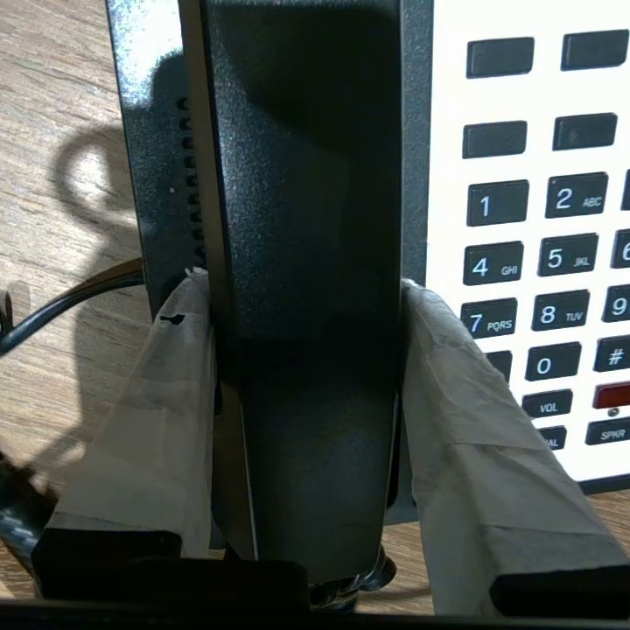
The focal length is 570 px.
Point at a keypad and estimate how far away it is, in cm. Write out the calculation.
Position in the image: (566, 255)
Edges: (540, 257), (596, 251)
Span in pixels = √((596 - 540)² + (257 - 251)²) = 56 px
Real span ≈ 1.6 cm
Depth = focal length · real span / span in pixels = 570 · 1.6 / 56 = 16.3 cm
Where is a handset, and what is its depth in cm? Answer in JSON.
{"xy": [304, 263], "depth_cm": 12.2}
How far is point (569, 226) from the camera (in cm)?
14.9
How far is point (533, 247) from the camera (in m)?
0.150
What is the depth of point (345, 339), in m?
0.129
